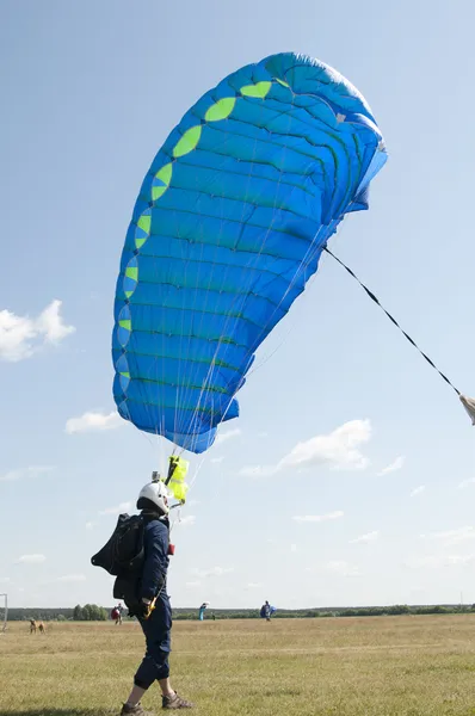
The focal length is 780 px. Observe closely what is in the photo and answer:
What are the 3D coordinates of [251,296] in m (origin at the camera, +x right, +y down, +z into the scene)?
(0.21, -0.96, 12.18)

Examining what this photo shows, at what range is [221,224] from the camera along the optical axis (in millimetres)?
11906

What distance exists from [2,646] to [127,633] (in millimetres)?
7403

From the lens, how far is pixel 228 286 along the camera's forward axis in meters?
11.8

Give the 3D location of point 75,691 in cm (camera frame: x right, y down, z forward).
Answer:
(-193, 397, 929)

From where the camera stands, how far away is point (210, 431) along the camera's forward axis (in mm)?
13039

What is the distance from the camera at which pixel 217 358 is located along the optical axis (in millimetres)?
12266

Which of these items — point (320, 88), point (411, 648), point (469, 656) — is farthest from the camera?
point (411, 648)

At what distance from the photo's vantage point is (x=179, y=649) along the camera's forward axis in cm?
1742

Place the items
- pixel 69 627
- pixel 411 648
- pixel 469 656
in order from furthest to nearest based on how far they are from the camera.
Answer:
pixel 69 627, pixel 411 648, pixel 469 656

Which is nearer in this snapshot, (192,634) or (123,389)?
(123,389)

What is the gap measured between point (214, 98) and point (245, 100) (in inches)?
19.0

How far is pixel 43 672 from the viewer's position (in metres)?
11.7

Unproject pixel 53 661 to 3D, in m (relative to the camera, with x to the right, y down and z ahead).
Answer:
(-3.28, 5.41, 13.88)

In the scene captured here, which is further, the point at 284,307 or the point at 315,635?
the point at 315,635

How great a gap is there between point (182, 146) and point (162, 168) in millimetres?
472

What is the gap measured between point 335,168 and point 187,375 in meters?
3.86

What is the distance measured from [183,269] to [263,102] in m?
2.72

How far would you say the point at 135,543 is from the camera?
762 cm

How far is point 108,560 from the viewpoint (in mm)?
7656

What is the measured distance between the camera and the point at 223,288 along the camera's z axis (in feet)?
38.8

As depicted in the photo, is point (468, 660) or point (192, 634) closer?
point (468, 660)

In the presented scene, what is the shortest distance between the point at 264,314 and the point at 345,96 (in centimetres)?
349
